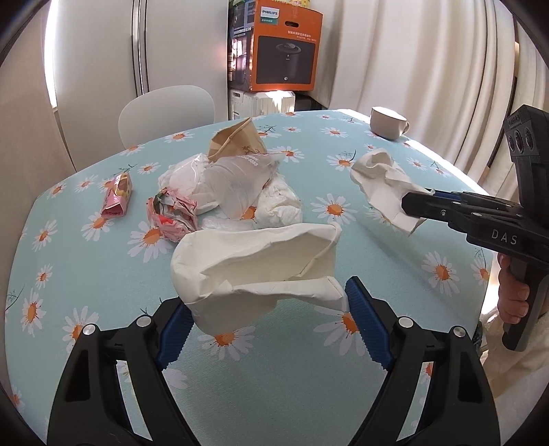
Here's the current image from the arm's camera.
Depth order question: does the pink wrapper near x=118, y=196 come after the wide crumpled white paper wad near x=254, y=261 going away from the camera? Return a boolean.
true
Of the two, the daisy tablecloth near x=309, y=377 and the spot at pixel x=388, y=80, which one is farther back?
the spot at pixel x=388, y=80
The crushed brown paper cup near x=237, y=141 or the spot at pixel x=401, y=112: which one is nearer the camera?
the crushed brown paper cup near x=237, y=141
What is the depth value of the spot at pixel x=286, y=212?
about 0.185 meters
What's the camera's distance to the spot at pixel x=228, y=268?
about 0.093 meters
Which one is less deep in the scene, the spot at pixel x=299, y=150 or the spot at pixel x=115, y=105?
the spot at pixel x=299, y=150
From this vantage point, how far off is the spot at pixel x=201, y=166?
about 0.218 meters
